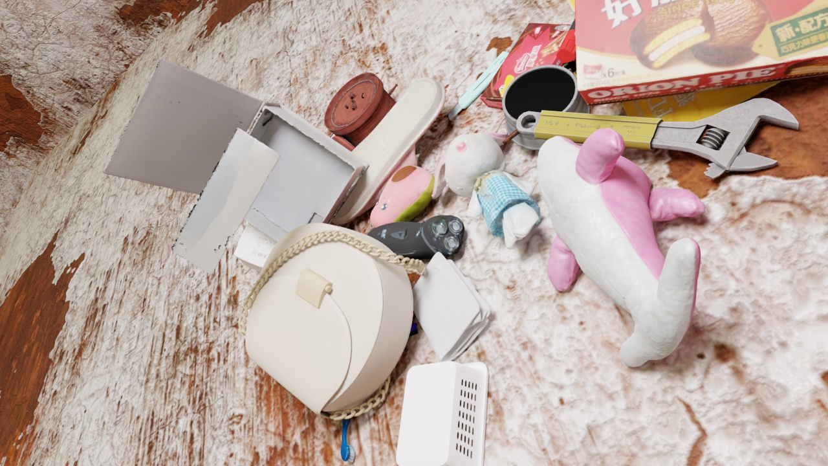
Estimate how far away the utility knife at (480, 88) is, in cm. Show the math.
Edge pixels: (508, 53), (449, 119)
Physical span across the line of sight ≈ 13.0 cm
Span in the image = √((508 - 449)² + (119 - 53)²) = 89 px
Focal length ≈ 590 px
Depth = focal length · physical span / span in the image = 590 · 13.0 / 89 = 86.2 cm
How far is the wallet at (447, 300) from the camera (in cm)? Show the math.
Edge pixels: (421, 275), (470, 345)
Physical span across the line of sight ≈ 10.0 cm
Span in the image = √((470 - 421)² + (345 - 275)²) = 85 px
Depth = focal length · physical span / span in the image = 590 · 10.0 / 85 = 69.4 cm
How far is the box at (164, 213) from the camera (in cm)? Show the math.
Edge pixels: (42, 165), (365, 165)
Physical span across the line of sight ≈ 43.7 cm
Span in the image = 365 - 42 = 323 px
Depth = focal length · physical span / span in the image = 590 · 43.7 / 323 = 79.8 cm
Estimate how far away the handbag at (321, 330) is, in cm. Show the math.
Edge pixels: (371, 237), (296, 397)
Physical span across the line of sight ≈ 21.7 cm
Span in the image = √((371 - 296)² + (397 - 237)²) = 177 px
Depth = focal length · physical span / span in the image = 590 · 21.7 / 177 = 72.3 cm
